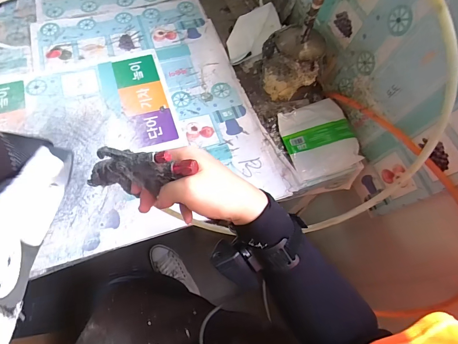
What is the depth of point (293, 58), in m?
0.487
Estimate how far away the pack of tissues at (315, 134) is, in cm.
53.0
